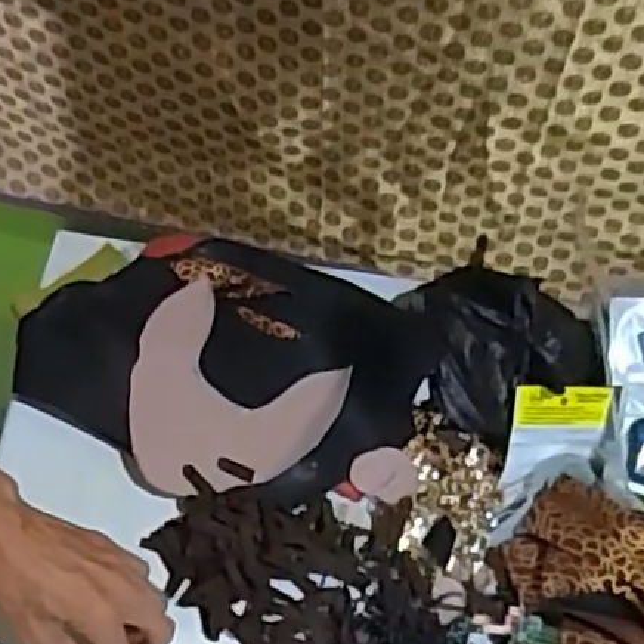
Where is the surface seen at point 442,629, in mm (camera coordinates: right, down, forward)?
(83, 219, 654)

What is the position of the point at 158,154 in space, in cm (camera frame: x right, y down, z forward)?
(-15.7, -16.0, 84.6)

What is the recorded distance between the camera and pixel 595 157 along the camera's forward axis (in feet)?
2.568

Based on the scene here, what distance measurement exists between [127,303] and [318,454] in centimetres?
19.3

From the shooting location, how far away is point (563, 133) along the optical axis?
76.3 centimetres

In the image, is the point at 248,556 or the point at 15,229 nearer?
the point at 248,556

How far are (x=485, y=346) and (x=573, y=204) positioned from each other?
0.694 feet

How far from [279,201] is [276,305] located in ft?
0.502

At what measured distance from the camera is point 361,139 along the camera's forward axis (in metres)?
0.799

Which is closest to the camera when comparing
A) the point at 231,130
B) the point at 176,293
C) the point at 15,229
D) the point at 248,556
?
the point at 248,556

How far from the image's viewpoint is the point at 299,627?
645 millimetres

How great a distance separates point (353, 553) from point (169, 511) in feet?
0.466

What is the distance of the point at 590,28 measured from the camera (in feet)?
2.214

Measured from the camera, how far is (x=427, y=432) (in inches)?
28.24

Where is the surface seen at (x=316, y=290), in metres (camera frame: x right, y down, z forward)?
(-0.007, -0.026, 0.767)

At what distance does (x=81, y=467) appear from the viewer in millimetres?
685

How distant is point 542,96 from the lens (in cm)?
73.2

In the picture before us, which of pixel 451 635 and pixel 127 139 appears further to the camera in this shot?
pixel 127 139

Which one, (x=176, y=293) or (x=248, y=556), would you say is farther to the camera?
(x=176, y=293)

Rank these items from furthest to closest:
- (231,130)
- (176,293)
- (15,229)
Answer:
1. (15,229)
2. (231,130)
3. (176,293)

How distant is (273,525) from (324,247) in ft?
1.116

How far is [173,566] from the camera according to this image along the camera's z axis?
64.9 centimetres

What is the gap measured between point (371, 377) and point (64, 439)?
9.83 inches
